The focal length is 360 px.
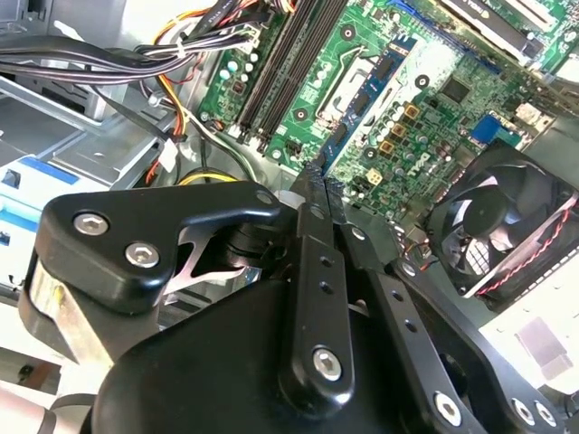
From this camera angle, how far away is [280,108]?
308 mm

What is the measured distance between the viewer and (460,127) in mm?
319

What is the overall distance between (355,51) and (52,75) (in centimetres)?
21.3

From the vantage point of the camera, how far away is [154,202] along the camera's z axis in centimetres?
8.9

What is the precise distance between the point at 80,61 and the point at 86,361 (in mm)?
192

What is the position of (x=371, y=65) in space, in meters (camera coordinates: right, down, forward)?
(0.068, -0.121, 0.290)

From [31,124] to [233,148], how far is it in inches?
6.49

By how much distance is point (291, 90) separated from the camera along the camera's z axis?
300mm

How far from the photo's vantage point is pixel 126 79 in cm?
23.2

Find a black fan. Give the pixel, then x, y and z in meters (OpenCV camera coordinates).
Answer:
[488,226], at (0.138, 0.008, 0.244)

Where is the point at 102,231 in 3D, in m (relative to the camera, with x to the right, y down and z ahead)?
(-0.039, 0.003, 0.074)

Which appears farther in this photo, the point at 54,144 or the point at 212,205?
the point at 54,144

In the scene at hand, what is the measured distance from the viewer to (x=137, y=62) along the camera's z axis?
22.8cm

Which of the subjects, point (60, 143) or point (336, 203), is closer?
point (336, 203)

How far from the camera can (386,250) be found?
0.34m

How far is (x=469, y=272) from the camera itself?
0.800 feet

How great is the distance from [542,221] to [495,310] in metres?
0.06

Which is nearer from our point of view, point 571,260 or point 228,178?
point 571,260
